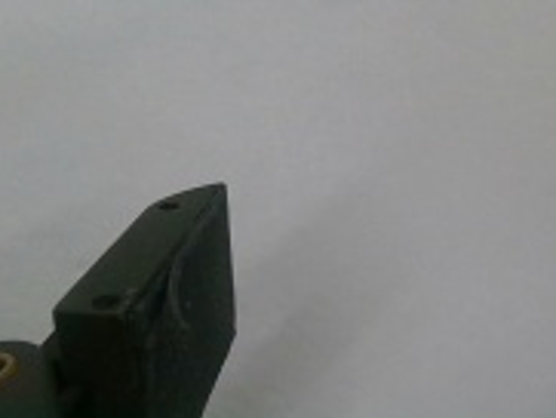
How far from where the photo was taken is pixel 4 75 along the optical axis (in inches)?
6.75

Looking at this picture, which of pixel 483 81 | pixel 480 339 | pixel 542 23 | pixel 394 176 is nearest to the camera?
pixel 480 339

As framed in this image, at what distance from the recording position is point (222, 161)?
6.81 inches

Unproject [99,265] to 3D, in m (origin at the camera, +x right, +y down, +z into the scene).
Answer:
(-0.020, 0.007, 0.079)

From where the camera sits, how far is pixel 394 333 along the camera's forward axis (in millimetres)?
159

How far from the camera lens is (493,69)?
217mm

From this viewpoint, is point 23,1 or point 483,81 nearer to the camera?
point 23,1

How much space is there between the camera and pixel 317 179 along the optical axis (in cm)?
17.7

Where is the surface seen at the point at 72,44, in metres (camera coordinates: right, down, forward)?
(-0.052, -0.042, 0.181)

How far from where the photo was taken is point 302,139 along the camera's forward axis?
183 mm

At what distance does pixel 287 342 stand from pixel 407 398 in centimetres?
3.1

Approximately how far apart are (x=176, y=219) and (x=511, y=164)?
0.137 m

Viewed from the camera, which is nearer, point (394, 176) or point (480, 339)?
point (480, 339)

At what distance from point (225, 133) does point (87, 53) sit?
0.041m

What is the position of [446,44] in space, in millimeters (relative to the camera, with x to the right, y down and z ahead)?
(56, -55, 217)

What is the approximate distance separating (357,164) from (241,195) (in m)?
0.035

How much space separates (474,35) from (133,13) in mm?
111

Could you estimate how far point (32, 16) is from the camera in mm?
183

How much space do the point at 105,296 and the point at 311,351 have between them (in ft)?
0.286

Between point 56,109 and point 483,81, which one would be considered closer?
point 56,109

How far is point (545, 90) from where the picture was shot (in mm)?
218

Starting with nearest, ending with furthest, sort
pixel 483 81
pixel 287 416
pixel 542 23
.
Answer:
pixel 287 416 < pixel 483 81 < pixel 542 23

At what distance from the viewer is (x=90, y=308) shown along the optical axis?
70mm
